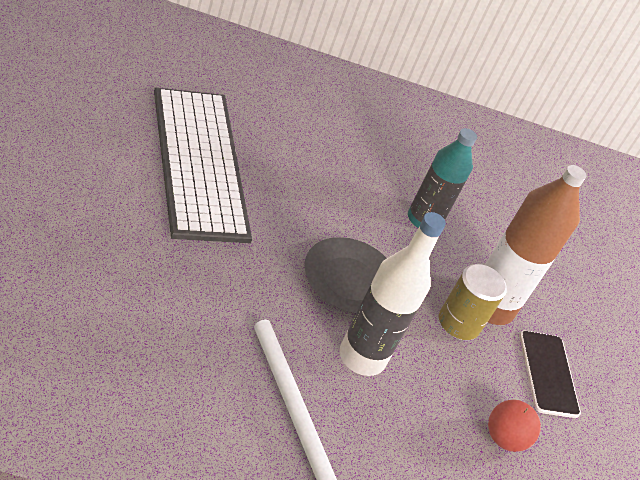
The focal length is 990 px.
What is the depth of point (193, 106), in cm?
176.8
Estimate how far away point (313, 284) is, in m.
1.557
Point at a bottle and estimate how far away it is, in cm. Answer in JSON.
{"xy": [444, 178], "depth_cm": 165.6}
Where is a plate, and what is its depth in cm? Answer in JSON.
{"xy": [342, 270], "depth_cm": 161.0}
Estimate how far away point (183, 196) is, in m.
1.602
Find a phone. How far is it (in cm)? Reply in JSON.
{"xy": [549, 374], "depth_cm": 158.0}
